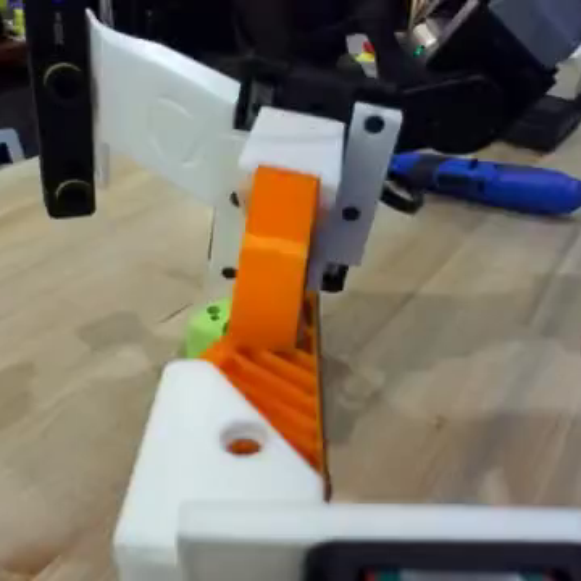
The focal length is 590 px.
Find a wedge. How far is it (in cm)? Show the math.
Pixel: (276, 267)
Edge pixels: (259, 347), (287, 170)
Size in pixels = √((287 - 259)² + (347 - 170)²) = 179 px
Physical size ≈ 5.1 cm
Depth = focal length · physical size / size in pixels = 590 · 5.1 / 179 = 16.8 cm
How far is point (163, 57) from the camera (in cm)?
26.3
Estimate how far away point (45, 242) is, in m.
0.52
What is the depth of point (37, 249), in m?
0.51
